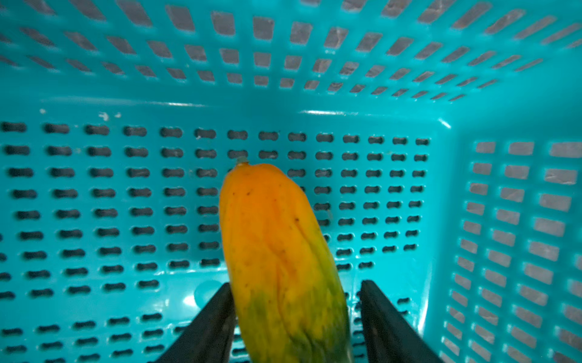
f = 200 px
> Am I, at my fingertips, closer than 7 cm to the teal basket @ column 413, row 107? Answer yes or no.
No.
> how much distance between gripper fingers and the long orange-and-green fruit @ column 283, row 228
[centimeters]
4.0
